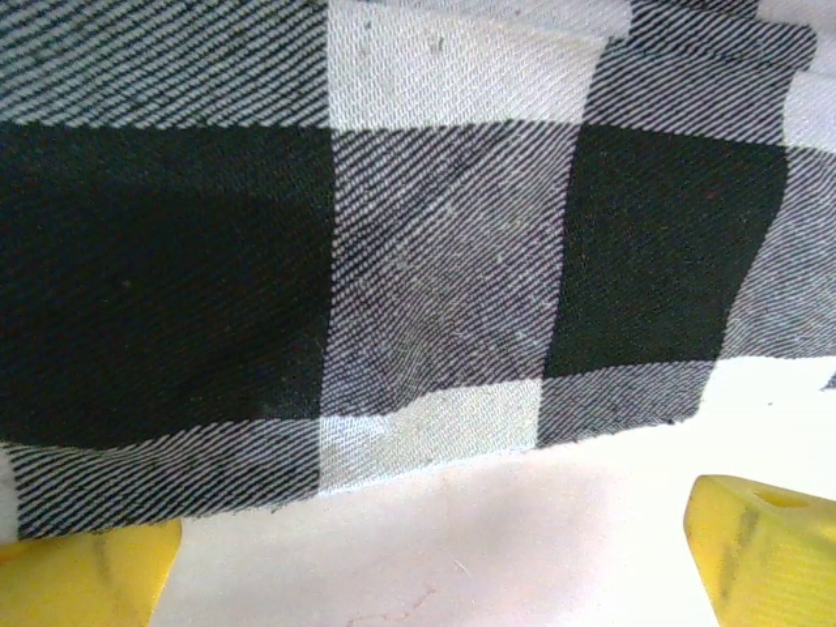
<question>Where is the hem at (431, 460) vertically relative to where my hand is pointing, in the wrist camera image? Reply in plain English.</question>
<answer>Nudge it 15 mm up.</answer>
